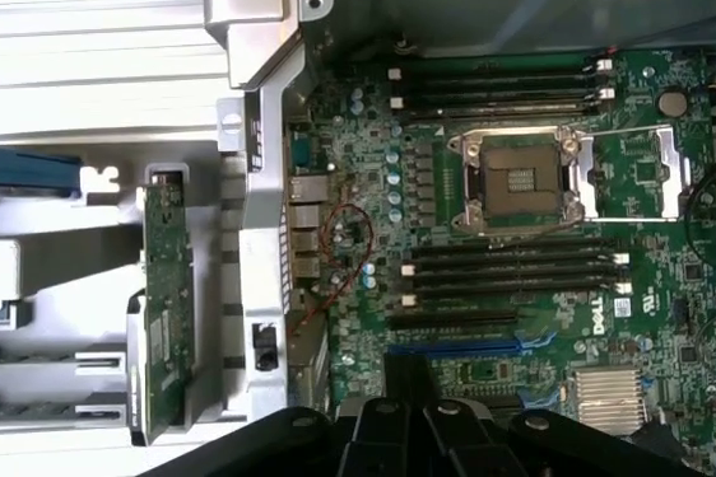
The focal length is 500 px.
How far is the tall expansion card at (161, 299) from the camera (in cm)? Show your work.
Real size ≈ 16.3 cm
Edge pixels: (161, 172), (161, 433)
Size in the image = 433 - 172 = 261 px
Depth = focal length × real size / size in the image = 500 × 16.3 / 261 = 31.2 cm
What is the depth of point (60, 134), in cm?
38.3
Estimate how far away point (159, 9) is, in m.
0.39
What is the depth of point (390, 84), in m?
0.36
